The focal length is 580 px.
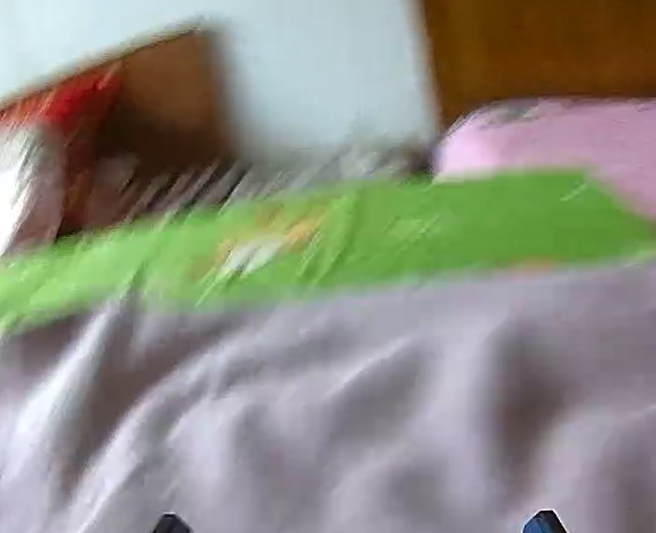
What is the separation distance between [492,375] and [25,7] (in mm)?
1965

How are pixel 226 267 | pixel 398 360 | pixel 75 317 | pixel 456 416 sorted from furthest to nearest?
pixel 226 267
pixel 75 317
pixel 398 360
pixel 456 416

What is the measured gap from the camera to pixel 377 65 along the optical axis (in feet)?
5.267

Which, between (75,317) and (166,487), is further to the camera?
(75,317)

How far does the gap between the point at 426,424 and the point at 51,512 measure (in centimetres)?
17.7

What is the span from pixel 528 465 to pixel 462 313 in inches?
4.11

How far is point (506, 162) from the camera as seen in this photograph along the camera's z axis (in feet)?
3.138

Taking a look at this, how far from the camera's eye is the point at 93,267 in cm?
58.6

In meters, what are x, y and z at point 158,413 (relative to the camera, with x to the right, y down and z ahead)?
(-0.088, 0.072, 0.281)

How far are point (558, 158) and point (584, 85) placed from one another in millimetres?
605

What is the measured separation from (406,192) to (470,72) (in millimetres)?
1015

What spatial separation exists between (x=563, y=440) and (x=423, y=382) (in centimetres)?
7.3

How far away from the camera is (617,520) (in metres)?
0.144

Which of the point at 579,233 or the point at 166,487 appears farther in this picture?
the point at 579,233

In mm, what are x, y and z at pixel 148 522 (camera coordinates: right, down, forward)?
(-74, 100, 209)

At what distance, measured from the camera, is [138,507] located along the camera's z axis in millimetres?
219

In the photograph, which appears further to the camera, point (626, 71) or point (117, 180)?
point (117, 180)

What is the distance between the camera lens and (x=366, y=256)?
449 millimetres

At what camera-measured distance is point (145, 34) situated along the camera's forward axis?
63.77 inches

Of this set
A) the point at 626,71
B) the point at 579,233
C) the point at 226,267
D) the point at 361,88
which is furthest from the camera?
the point at 361,88

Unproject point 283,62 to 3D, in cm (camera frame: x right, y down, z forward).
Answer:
(-13.4, -60.6, 162.9)

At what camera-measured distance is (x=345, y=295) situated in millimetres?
342

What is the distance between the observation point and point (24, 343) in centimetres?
35.7
